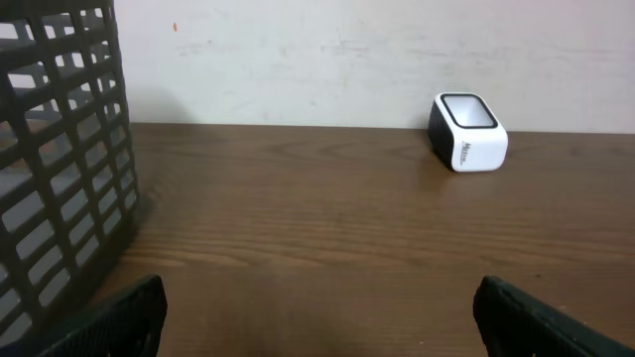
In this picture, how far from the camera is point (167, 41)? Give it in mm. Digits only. 534
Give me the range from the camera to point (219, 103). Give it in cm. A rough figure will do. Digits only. 59
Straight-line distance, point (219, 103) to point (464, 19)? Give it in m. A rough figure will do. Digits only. 0.45
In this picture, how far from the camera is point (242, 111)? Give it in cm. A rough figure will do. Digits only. 60
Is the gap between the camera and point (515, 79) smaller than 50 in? Yep
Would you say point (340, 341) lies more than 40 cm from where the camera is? Nope
